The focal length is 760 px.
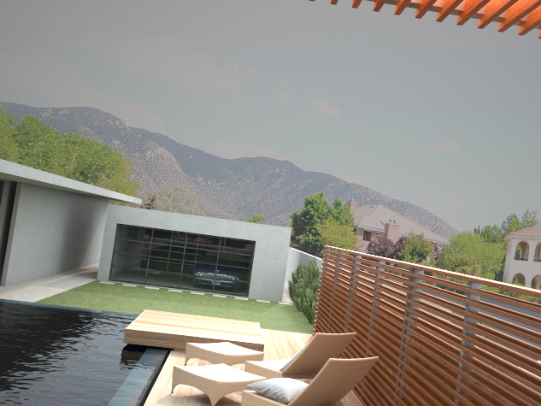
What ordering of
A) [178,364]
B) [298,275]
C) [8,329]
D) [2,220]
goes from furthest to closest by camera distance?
[298,275] → [2,220] → [8,329] → [178,364]

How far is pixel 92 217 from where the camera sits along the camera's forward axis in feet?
111

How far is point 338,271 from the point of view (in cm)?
1240

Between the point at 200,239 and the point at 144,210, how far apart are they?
230 cm

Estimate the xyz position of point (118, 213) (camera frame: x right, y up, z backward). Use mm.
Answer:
(-5554, -365, -28238)

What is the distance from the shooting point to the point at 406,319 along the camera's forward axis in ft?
24.1

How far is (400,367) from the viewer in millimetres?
7469

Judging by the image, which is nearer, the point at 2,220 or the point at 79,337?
the point at 79,337

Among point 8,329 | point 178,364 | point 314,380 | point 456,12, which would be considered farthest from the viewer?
point 8,329

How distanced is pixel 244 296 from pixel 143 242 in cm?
423

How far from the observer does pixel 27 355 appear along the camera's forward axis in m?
9.64

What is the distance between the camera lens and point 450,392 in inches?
223

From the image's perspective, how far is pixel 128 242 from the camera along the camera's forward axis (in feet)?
93.1

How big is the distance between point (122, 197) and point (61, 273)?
4.17 meters

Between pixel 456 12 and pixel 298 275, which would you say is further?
pixel 298 275

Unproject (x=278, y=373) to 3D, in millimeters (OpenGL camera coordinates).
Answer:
(95, -1979, -8843)

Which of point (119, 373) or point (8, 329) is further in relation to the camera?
point (8, 329)

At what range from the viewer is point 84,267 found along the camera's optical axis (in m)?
32.7

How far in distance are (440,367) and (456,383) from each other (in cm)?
52

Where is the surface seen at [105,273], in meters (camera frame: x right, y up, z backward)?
(-5.98, -2.57, -28.15)

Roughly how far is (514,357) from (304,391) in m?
2.78

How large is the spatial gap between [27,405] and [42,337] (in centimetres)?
382

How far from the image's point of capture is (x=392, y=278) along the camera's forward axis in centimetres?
820
